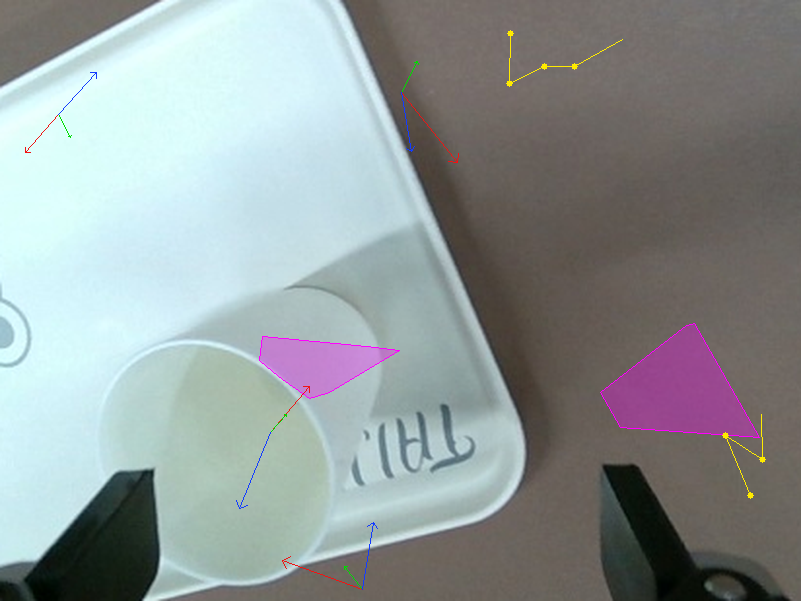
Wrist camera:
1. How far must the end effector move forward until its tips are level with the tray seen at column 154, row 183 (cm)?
Around 13.6 centimetres
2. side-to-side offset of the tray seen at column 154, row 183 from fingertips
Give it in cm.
9.4 centimetres left
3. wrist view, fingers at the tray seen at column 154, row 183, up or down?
Up
